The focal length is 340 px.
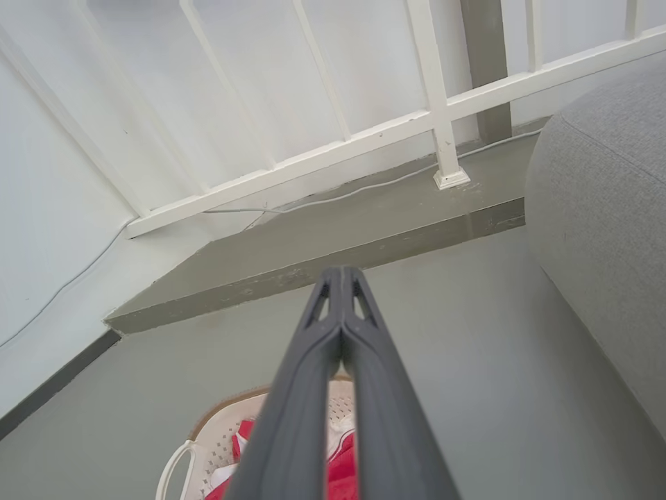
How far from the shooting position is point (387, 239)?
0.754 meters

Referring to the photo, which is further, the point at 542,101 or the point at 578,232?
the point at 542,101

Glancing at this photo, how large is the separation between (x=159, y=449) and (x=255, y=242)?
1.755 ft

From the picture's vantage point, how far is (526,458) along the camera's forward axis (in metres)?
0.416

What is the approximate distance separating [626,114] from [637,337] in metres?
0.215

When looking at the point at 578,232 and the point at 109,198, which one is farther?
the point at 109,198

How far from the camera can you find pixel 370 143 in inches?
29.76

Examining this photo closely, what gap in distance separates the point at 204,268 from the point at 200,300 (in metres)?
0.112

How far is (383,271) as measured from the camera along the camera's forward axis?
0.777m

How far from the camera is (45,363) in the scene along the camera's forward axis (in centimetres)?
87.7

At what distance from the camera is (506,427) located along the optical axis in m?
0.452

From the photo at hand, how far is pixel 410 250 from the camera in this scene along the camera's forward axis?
0.769 m

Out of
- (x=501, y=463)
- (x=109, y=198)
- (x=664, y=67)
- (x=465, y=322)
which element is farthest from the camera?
(x=109, y=198)

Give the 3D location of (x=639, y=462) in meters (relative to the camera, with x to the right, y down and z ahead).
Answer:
(0.347, 0.241, 0.369)

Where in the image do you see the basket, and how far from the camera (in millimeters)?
(211,437), 475 millimeters

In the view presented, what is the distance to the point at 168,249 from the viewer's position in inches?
39.86

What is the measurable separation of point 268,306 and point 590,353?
63.6 centimetres

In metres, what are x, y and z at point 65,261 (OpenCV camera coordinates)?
(-0.688, 0.029, 0.846)
